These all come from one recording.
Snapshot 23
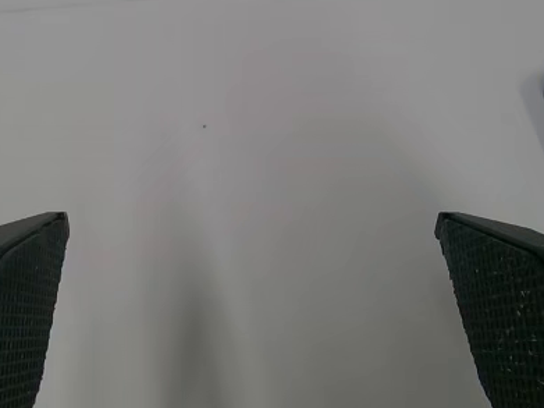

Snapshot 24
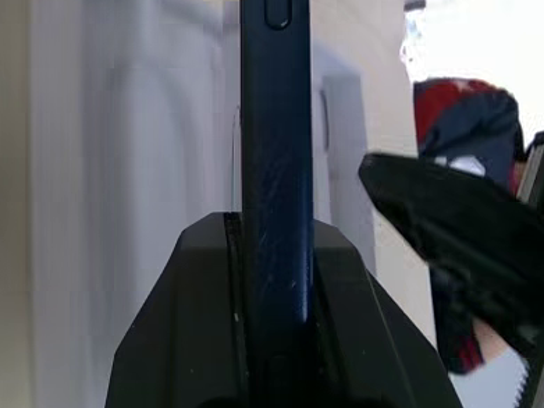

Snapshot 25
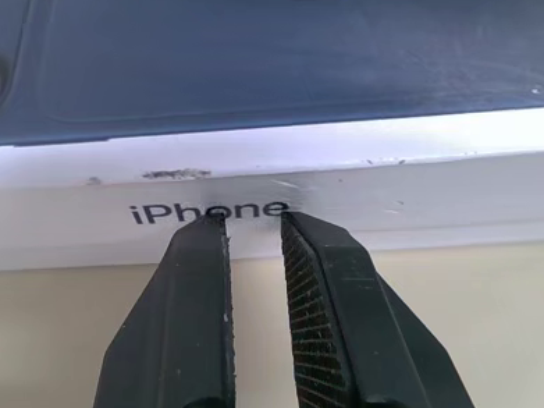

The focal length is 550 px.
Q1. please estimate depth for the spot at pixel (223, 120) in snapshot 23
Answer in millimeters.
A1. 206 millimeters

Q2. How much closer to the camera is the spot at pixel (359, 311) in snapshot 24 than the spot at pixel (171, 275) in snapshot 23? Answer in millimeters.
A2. 97 millimeters

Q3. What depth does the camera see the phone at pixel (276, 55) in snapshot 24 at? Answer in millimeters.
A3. 71 millimeters

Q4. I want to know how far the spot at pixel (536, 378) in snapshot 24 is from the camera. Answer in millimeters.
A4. 177 millimeters

